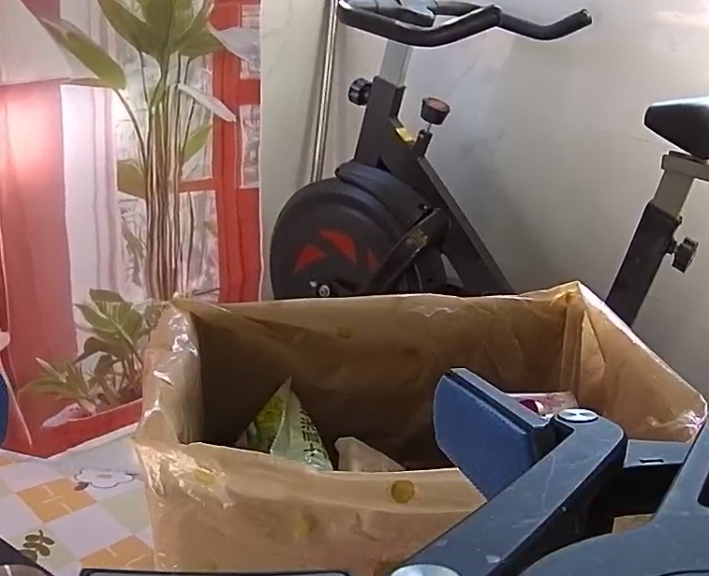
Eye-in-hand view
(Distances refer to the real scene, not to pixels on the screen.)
The spot at <201, 81> and the spot at <331, 420> are 72.3 centimeters apart.
The distance between the lens and the spot at <92, 300> is 101.5 centimeters.
The range from the camera to the spot at <430, 216> is 130.6 centimeters.
The spot at <483, 439> lies at roughly 12.3 centimeters from the camera.
